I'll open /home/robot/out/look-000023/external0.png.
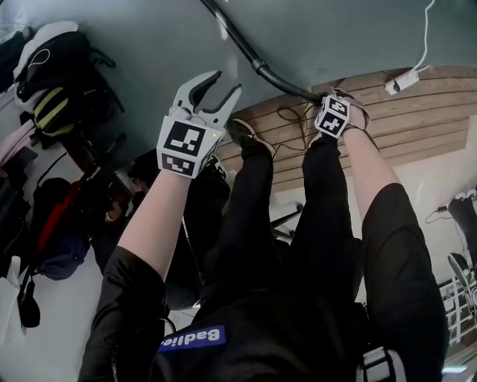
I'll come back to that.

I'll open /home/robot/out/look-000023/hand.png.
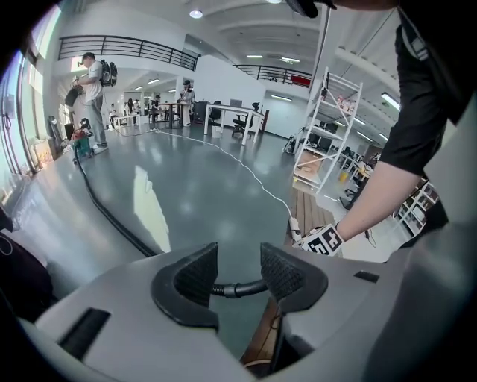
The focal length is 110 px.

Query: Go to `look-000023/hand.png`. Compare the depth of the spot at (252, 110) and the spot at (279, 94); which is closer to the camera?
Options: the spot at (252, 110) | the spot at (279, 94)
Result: the spot at (252, 110)
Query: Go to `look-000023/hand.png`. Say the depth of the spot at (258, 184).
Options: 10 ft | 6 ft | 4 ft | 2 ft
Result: 4 ft
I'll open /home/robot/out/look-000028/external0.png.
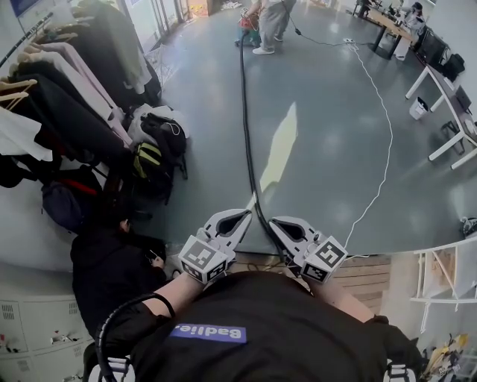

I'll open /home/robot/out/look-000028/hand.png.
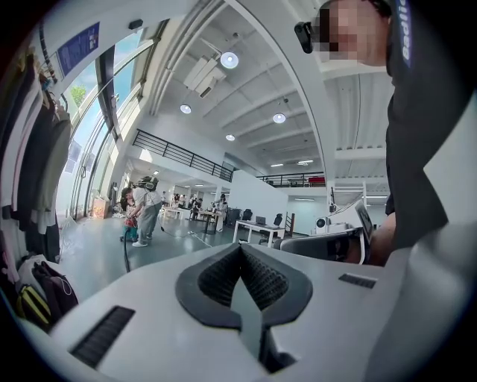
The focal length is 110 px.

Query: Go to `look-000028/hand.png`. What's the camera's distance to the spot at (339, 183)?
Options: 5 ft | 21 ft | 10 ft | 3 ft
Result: 10 ft
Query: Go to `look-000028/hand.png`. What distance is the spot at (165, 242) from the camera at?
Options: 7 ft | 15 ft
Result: 7 ft
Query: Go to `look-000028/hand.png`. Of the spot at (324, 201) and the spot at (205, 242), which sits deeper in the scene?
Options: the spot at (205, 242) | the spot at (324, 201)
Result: the spot at (324, 201)
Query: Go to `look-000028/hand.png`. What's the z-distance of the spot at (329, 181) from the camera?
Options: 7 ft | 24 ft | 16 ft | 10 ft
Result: 10 ft
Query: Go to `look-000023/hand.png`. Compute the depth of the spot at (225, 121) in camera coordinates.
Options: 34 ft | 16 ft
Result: 16 ft
